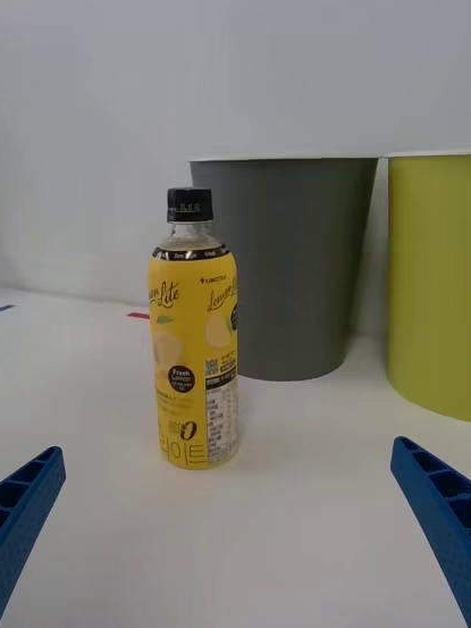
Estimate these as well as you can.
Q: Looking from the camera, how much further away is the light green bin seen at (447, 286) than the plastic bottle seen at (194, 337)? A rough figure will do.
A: around 0.07 m
